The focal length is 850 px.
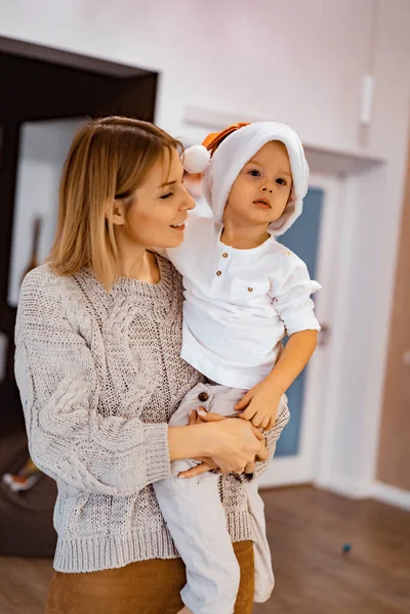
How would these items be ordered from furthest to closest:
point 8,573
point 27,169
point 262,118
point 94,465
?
point 27,169, point 262,118, point 8,573, point 94,465

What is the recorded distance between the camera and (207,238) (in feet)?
5.69

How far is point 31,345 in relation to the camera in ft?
4.78

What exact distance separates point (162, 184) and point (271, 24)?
336 cm

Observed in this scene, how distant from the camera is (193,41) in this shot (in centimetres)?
427

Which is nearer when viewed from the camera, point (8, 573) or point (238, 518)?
point (238, 518)

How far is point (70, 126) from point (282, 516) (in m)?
2.69

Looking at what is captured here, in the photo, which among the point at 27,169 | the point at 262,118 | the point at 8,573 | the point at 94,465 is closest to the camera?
the point at 94,465

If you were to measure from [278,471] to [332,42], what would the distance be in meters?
2.68

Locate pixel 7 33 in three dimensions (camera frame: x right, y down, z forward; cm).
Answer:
(-84, -117, 361)

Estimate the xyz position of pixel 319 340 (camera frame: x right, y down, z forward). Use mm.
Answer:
(769, 224, 5711)

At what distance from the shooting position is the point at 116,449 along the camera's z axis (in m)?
1.42

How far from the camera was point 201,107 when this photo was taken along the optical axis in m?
4.34

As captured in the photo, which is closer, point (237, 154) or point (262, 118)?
point (237, 154)

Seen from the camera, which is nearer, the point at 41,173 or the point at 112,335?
the point at 112,335

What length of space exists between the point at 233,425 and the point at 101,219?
43 cm

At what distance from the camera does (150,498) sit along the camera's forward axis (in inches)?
61.3

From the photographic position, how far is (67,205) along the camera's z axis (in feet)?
4.98

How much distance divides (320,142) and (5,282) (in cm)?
222

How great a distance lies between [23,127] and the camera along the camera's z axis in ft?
17.8

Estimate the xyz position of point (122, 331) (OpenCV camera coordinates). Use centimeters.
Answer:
(-15, 4, 154)

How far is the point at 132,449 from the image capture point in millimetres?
1427

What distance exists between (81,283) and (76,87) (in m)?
3.46
